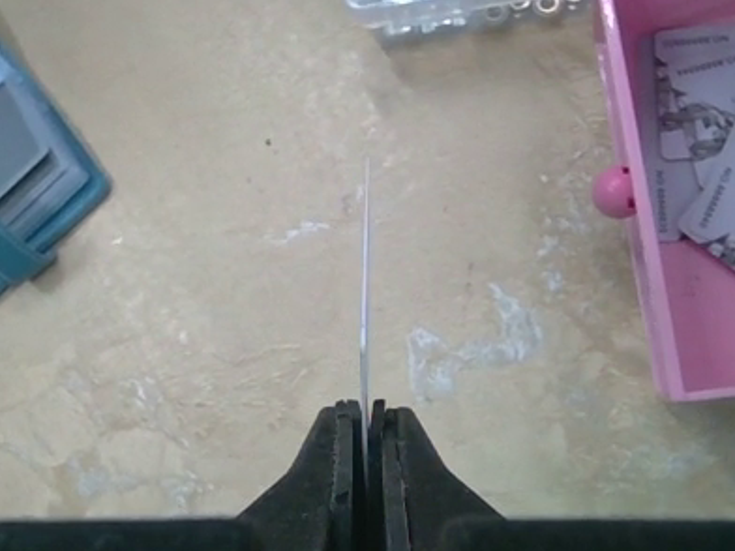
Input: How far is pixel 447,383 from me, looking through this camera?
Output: Pixel 447,383 sits about 33.5 cm away.
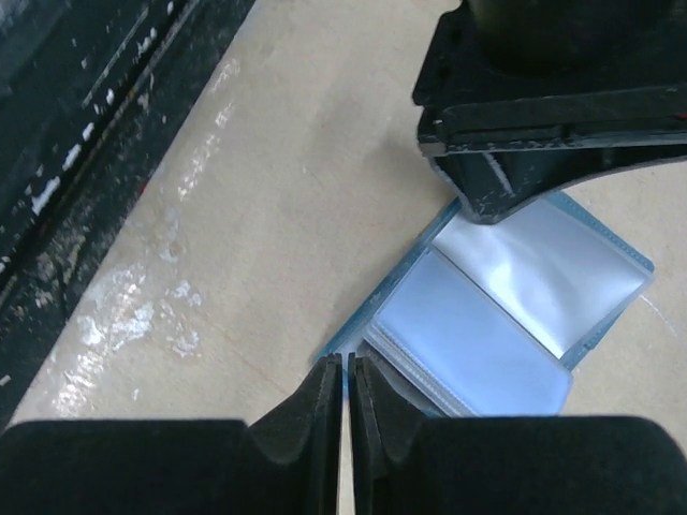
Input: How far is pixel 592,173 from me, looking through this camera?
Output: Pixel 592,173 sits about 16.7 cm away.
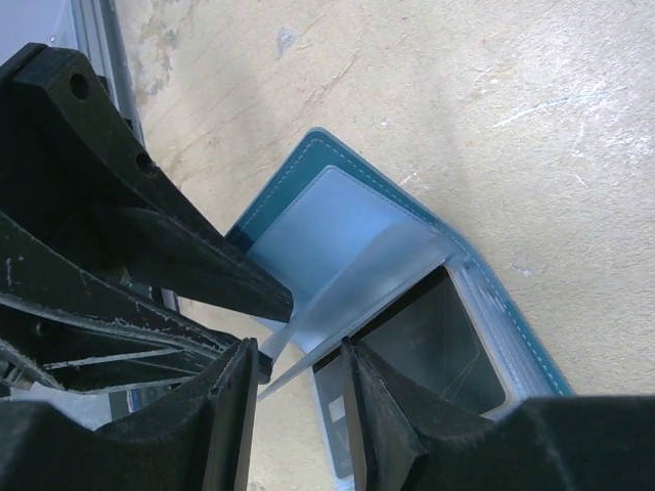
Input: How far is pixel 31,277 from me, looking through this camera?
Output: Pixel 31,277 sits about 11.6 cm away.
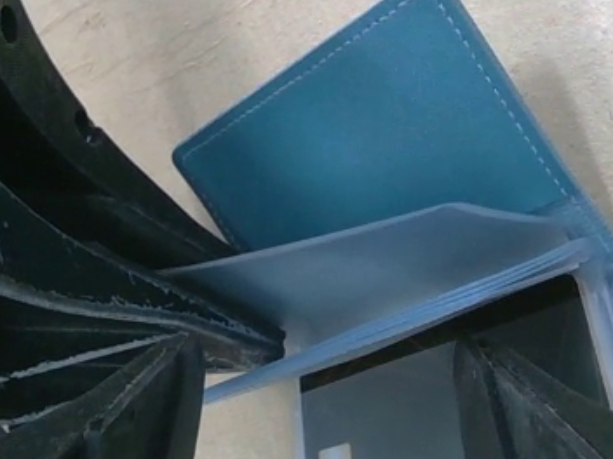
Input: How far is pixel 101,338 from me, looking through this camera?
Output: Pixel 101,338 sits about 17.9 cm away.
